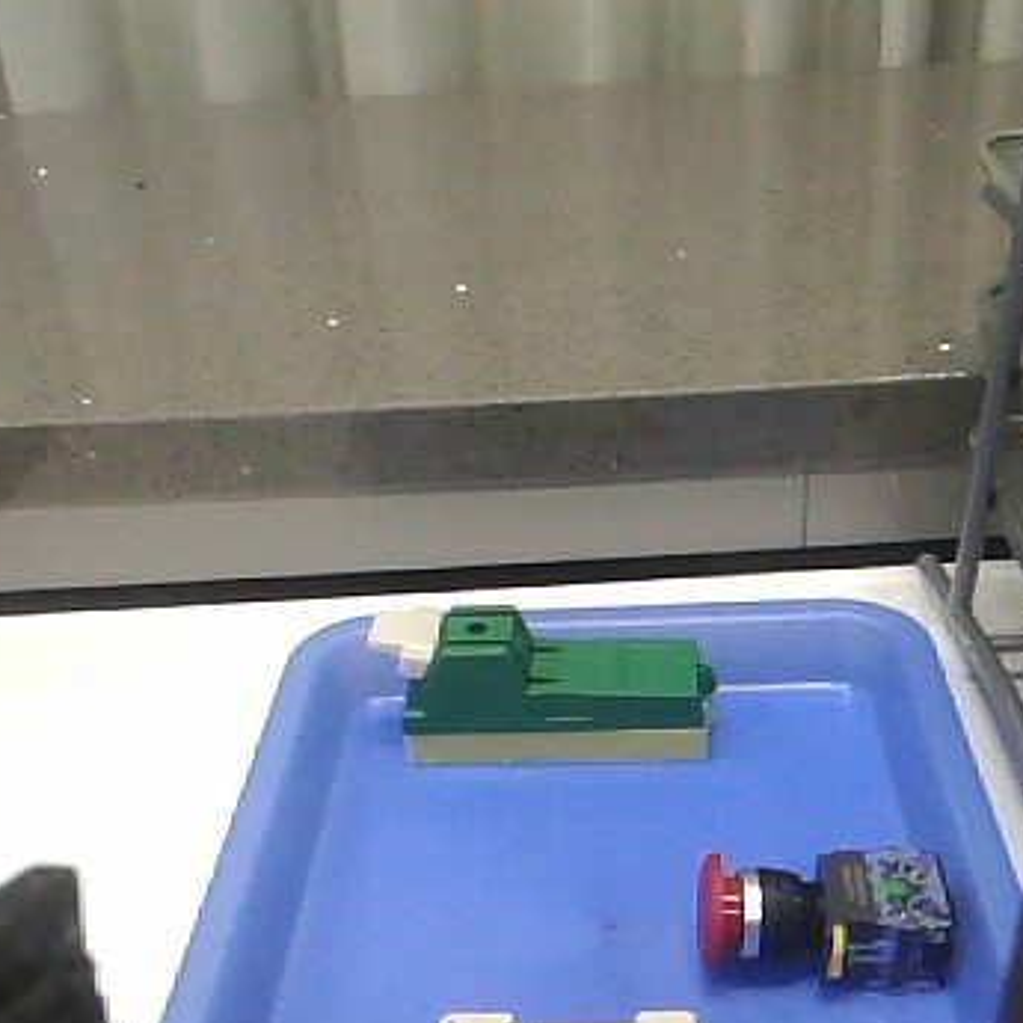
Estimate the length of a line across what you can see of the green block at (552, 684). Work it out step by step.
Real span ≈ 11.4 cm
Opposite edges: (413, 684), (713, 684)
Apparent span = 713 - 413 = 300 px
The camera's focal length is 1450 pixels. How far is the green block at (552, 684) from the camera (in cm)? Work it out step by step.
Depth = focal length * real span / apparent span = 1450 * 11.4 / 300 = 55.1 cm
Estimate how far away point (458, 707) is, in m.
0.554
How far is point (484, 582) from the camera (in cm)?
69.2
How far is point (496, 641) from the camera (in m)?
0.548
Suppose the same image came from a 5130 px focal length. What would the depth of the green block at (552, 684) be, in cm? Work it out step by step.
Depth = focal length * real span / apparent span = 5130 * 11.4 / 300 = 194.9 cm
